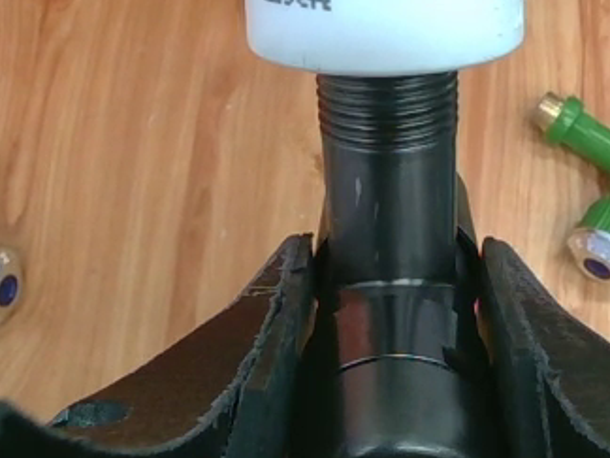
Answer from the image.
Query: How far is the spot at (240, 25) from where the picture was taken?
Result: ~450 mm.
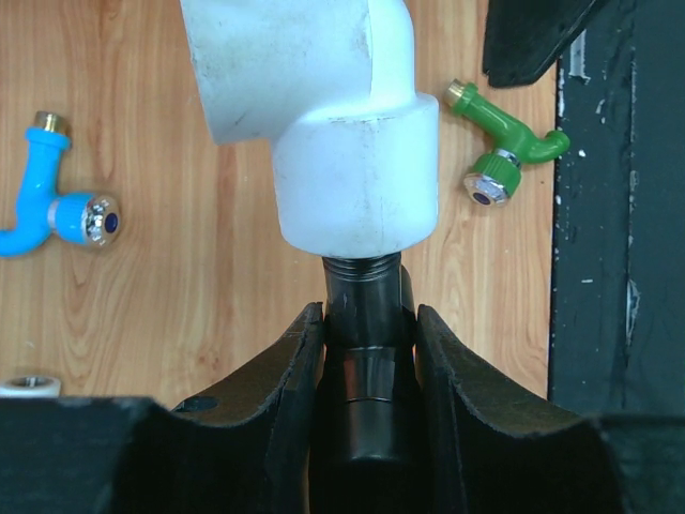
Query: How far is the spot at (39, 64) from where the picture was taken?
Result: ~370 mm.
